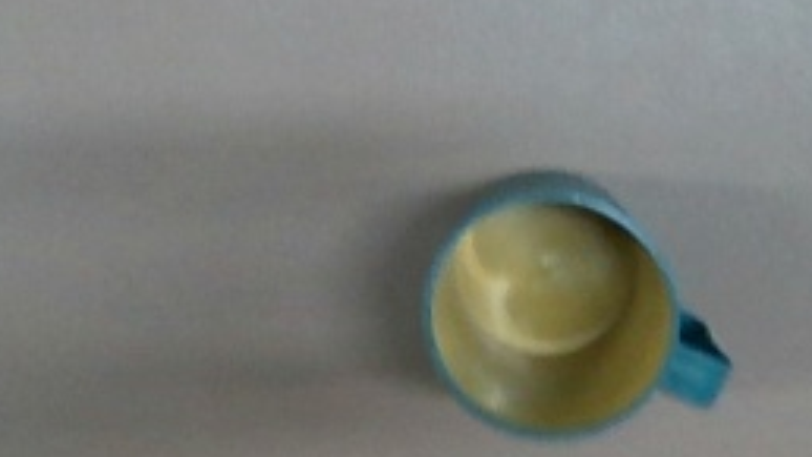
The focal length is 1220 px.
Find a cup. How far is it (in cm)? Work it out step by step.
Pixel: (555, 316)
Endpoints: (478, 201), (616, 419)
Size in the image = √((616 − 478)² + (419 − 201)²) = 258 px
Real size ≈ 10.0 cm
Depth = focal length × real size / size in the image = 1220 × 10.0 / 258 = 47.3 cm
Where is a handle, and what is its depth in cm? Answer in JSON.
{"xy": [693, 376], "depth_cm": 46.1}
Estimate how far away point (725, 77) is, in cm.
47.5
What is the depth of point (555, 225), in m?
0.482
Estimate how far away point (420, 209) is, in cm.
48.9
